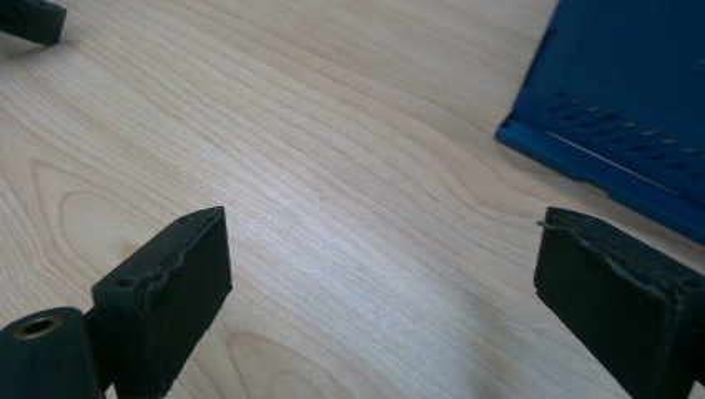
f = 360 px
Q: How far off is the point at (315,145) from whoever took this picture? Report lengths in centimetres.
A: 16.2
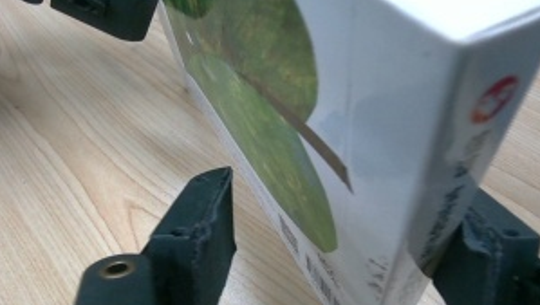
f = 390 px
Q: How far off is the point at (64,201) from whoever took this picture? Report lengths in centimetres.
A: 19.1
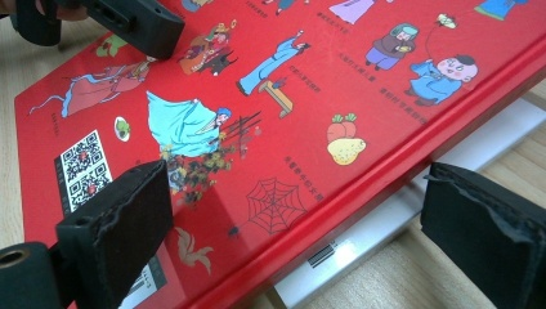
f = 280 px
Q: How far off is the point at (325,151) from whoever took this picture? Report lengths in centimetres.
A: 9.6
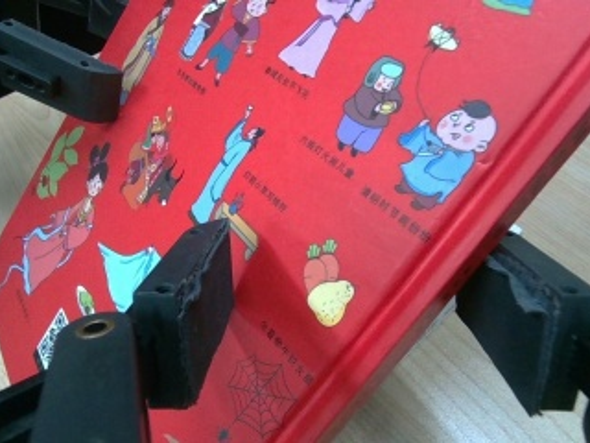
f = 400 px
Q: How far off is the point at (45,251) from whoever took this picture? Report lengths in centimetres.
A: 17.1
